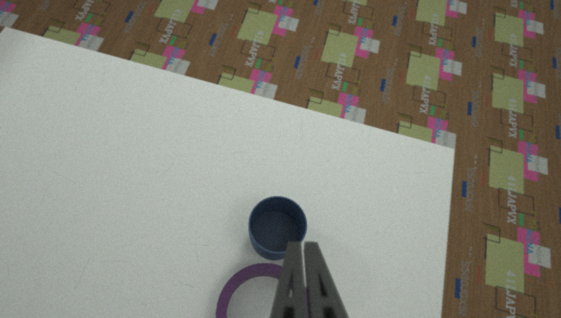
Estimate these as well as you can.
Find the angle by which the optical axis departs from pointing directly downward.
25 degrees.

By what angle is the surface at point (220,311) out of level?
0 degrees.

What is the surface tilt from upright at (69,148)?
90 degrees.

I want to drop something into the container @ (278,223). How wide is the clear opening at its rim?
5.7 centimeters.

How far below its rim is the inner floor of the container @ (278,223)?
4.1 centimeters.

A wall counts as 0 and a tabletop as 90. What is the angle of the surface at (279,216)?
89 degrees.

